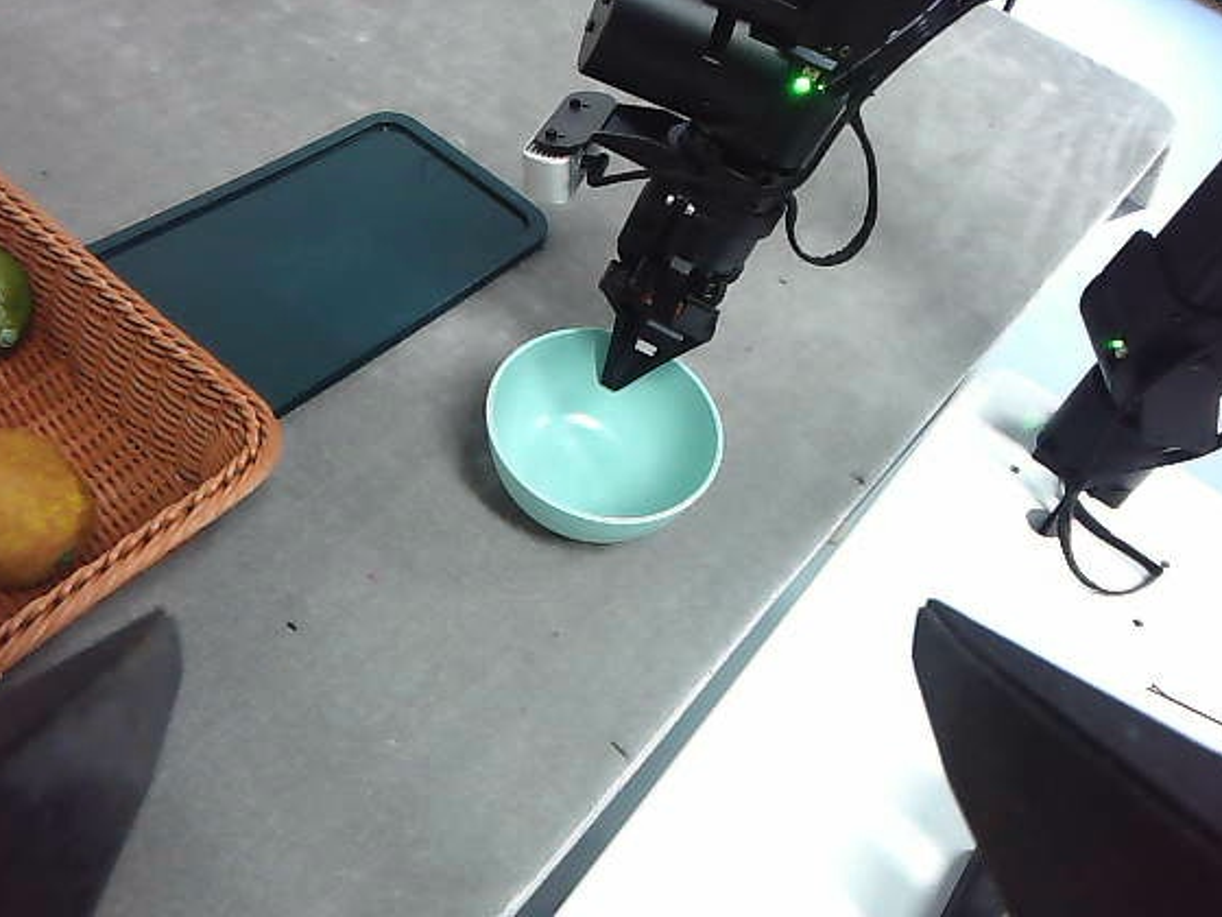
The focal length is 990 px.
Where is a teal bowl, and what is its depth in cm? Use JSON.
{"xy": [605, 442], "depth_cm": 53.9}
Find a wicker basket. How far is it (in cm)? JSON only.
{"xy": [166, 418], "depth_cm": 47.8}
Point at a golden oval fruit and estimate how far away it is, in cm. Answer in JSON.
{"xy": [14, 507], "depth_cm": 40.9}
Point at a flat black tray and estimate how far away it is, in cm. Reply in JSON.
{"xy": [328, 241], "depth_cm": 61.4}
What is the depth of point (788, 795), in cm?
44.2
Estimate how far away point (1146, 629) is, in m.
0.527
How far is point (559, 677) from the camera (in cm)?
45.9
